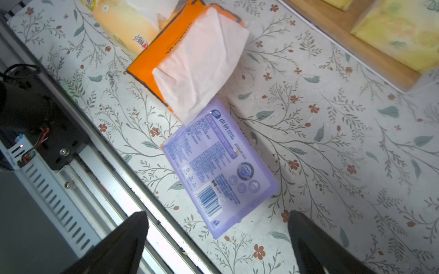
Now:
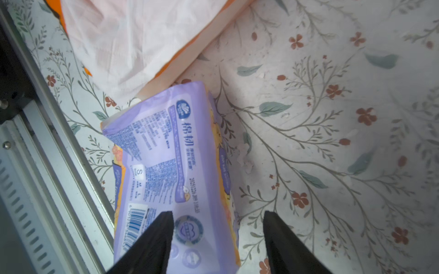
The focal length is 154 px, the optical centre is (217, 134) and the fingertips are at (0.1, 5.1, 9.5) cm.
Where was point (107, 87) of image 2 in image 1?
[182, 115]
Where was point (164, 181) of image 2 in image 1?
[212, 160]
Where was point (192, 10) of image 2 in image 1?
[222, 72]
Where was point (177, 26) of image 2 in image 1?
[215, 79]
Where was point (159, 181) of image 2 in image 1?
[207, 163]
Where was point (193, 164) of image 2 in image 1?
[233, 136]
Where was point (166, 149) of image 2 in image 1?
[207, 140]
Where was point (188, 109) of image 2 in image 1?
[219, 112]
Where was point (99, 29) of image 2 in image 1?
[176, 86]
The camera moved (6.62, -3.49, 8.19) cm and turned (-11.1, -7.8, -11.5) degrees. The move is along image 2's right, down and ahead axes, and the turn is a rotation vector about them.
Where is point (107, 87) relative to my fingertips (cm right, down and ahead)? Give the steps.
Match in image 1: (182, 115)
Lens distortion: small
With the camera's turn undone = (182, 115) rotated by (11.1, 7.8, 11.5) degrees = (210, 80)
Shift in x = 210 - 107 = 103 px
Pixels from centre = 210 - 217 = -7 px
Depth = (focal length · move right - pixels from centre · move ahead) / shift = (154 · 6.62 - (-7) · 8.19) / 103 = (1019.48 - (-57.33)) / 103 = 1076.81 / 103 = 10.5 cm
Right of the camera ≈ -7.5 cm
Down from the camera ≈ -3.0 cm
Offset = (right, down, depth) - fingertips = (-7.5, -3.0, 10.5) - (0.1, 5.1, 9.5) = (-7.6, -8.1, 1.0) cm
Is that point where the fingertips would close? no
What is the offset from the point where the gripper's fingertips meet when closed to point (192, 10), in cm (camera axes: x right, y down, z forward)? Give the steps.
Match in image 1: (222, 72)
Lens distortion: small
With the camera's turn undone = (222, 72) rotated by (11.1, 7.8, 11.5) degrees = (262, 37)
Shift in x = 262 - 192 = 70 px
Pixels from centre = 262 - 217 = 45 px
Depth = (focal length · move right - pixels from centre · move ahead) / shift = (154 · 6.62 - 45 · 8.19) / 70 = (1019.48 - 368.55) / 70 = 650.93 / 70 = 9.3 cm
Right of the camera ≈ -1.5 cm
Down from the camera ≈ -7.0 cm
Offset = (right, down, depth) - fingertips = (-1.5, -7.0, 9.3) - (0.1, 5.1, 9.5) = (-1.6, -12.1, -0.2) cm
Is that point where the fingertips would close? no
